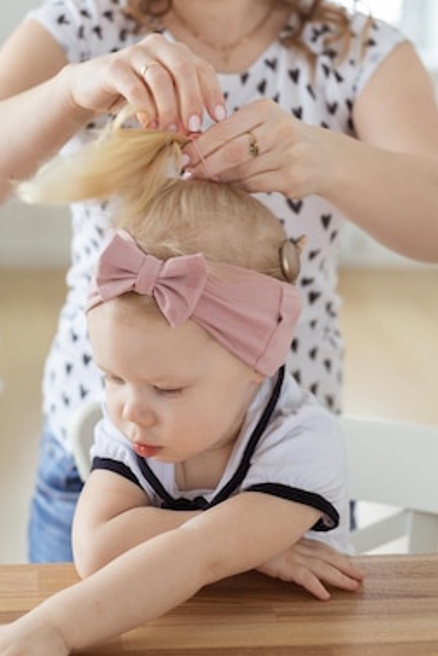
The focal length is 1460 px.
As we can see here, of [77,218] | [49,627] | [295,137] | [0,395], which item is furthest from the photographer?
[0,395]

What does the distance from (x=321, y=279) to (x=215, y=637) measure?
2.19 feet

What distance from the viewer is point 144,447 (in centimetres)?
121

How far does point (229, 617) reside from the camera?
122cm

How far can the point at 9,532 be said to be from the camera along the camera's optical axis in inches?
133

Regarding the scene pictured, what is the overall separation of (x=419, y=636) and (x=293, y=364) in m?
0.58

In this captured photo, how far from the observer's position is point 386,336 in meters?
5.08

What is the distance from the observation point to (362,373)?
467 centimetres

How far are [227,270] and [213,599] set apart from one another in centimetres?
28

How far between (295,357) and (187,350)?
57 centimetres

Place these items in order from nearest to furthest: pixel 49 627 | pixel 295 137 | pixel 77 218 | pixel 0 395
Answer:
pixel 49 627 < pixel 295 137 < pixel 77 218 < pixel 0 395

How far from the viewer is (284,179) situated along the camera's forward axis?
1332mm

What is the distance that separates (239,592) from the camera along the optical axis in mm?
1264

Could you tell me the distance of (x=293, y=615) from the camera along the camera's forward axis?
123 centimetres

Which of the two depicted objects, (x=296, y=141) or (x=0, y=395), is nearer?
(x=296, y=141)

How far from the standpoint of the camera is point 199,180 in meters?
1.26

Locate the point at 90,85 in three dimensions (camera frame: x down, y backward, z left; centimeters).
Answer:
(-23, -135, 12)

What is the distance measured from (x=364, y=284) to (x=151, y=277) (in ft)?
15.4

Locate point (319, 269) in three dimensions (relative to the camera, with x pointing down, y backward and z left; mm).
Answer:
(-71, -1763, -121)

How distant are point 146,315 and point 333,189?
352 mm

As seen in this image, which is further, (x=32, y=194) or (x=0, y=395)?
(x=0, y=395)

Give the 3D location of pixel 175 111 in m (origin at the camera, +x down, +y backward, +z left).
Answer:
(-0.18, -1.24, 0.04)
